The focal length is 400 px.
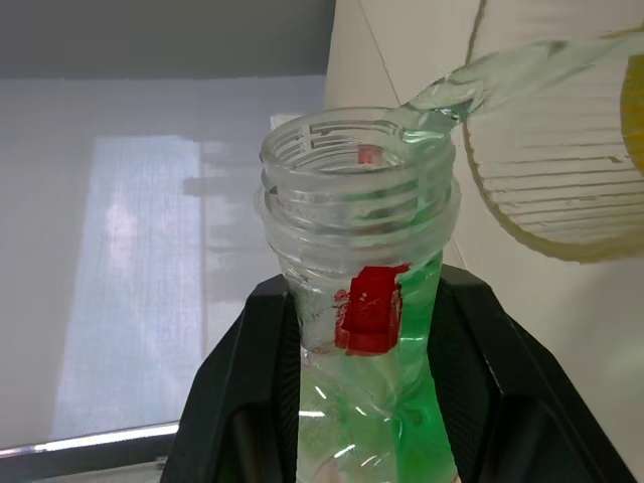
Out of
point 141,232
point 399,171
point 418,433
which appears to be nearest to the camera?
point 399,171

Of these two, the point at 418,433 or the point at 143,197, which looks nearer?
the point at 418,433

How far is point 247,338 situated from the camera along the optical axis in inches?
2.63

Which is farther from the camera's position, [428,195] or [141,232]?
[141,232]

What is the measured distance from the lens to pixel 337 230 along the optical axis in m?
0.064

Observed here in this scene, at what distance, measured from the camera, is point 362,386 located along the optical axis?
88 mm

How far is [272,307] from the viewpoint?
7.2cm

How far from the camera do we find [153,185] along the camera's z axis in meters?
0.856

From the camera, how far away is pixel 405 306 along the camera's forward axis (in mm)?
72

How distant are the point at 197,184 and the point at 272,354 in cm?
86.0

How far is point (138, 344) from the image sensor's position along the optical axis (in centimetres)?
74.7

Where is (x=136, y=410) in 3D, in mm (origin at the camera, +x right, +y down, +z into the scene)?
(-338, 308, 708)

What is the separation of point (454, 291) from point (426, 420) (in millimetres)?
39

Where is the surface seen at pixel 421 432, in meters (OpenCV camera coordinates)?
(0.023, 0.046, 0.094)

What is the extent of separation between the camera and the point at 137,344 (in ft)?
2.449

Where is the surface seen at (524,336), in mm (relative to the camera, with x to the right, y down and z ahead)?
(33, 16, 66)

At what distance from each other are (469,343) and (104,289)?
0.847 m

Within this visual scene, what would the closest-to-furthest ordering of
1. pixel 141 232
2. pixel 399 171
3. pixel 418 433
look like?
pixel 399 171 → pixel 418 433 → pixel 141 232

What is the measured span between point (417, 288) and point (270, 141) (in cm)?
4.2

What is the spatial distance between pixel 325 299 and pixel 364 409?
0.122 ft

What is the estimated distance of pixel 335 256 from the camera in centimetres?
6.6
